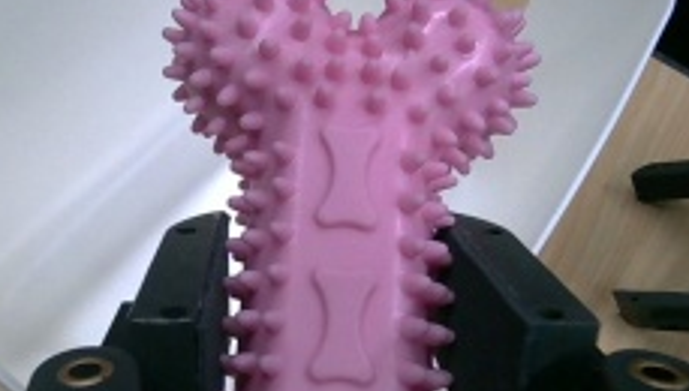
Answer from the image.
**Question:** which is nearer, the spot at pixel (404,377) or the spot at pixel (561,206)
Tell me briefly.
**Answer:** Should be the spot at pixel (404,377).

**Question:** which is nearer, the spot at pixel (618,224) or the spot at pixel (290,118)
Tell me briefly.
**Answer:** Should be the spot at pixel (290,118).

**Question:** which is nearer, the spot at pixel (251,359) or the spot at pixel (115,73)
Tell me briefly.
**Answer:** Should be the spot at pixel (251,359).

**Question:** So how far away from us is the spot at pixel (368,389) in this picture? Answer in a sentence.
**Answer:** That's 7.7 centimeters.

